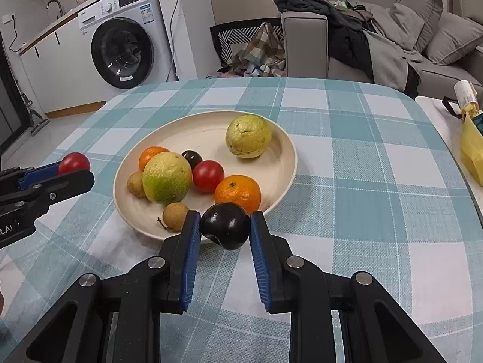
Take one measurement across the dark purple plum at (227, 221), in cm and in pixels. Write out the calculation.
Physical size ≈ 2.4 cm
Edges: (214, 243), (238, 205)
Size in the image = √((238 − 214)² + (243 − 205)²) = 45 px
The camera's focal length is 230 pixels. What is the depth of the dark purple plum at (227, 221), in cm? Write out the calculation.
Depth = focal length × physical size / size in the image = 230 × 2.4 / 45 = 12.3 cm
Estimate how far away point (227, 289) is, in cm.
15.7
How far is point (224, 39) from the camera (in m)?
2.134
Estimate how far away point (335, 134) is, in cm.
27.9
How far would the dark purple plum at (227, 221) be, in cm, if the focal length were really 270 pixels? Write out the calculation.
Depth = focal length × physical size / size in the image = 270 × 2.4 / 45 = 14.4 cm
